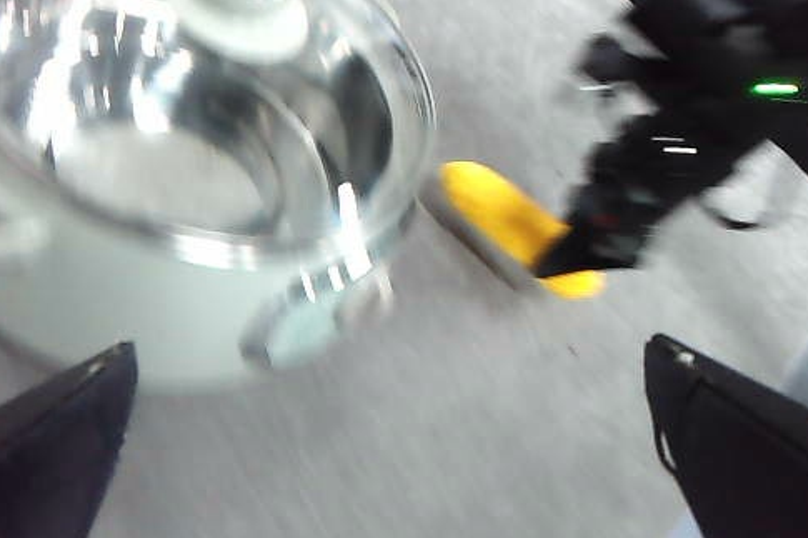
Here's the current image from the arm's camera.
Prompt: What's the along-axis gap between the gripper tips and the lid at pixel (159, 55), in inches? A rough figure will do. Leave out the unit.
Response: 14

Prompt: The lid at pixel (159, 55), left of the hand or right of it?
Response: left

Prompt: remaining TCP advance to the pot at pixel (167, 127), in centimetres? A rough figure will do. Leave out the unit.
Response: 37

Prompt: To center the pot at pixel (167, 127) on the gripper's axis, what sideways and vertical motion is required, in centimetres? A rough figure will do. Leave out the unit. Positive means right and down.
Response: [-15, 5]

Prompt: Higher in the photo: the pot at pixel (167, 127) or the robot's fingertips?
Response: the pot at pixel (167, 127)

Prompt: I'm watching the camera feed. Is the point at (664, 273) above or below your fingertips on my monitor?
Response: above

